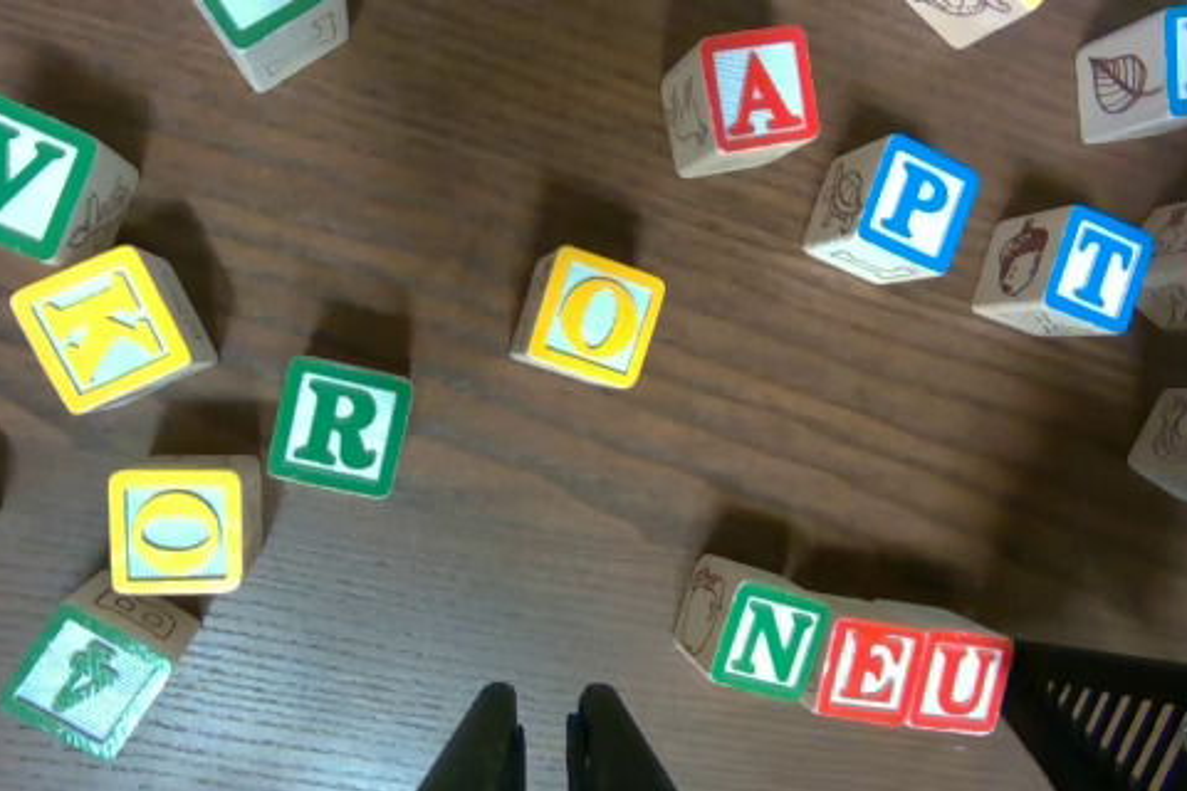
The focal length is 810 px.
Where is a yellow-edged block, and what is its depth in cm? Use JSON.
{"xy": [107, 320], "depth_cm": 18.1}
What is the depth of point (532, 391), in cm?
23.3
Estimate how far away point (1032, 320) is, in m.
0.24
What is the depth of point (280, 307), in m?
0.22
